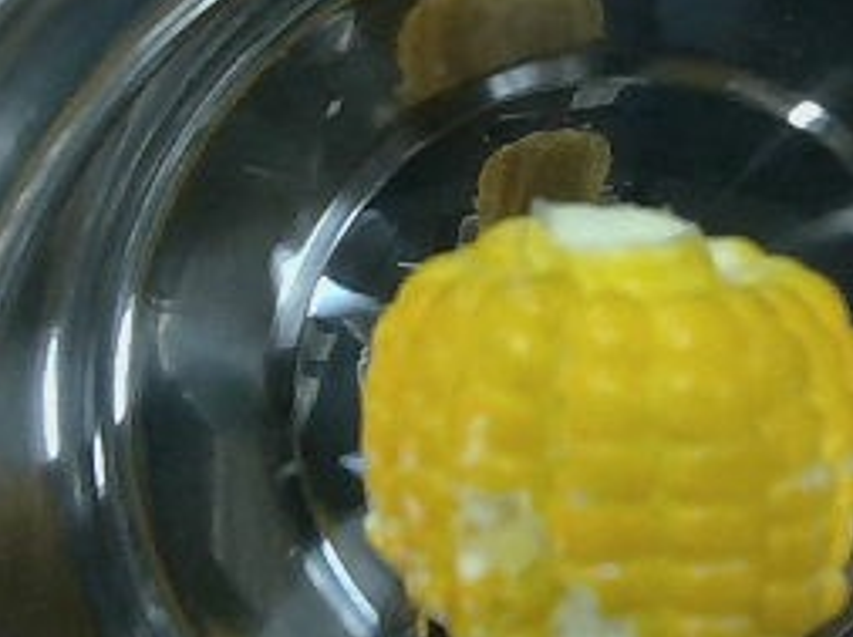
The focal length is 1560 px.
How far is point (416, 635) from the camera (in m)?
0.291
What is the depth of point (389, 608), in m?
0.293
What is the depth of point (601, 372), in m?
0.134
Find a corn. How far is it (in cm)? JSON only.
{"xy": [618, 412], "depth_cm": 13.2}
